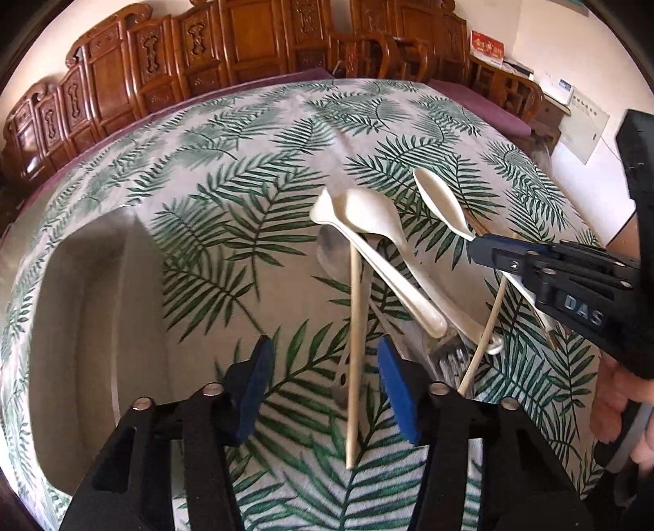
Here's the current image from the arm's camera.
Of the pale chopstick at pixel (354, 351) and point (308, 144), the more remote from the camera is point (308, 144).
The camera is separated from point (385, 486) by 102 millimetres.
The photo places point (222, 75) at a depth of 745 millimetres.
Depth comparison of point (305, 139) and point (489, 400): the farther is point (305, 139).
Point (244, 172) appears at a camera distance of 238 millimetres.
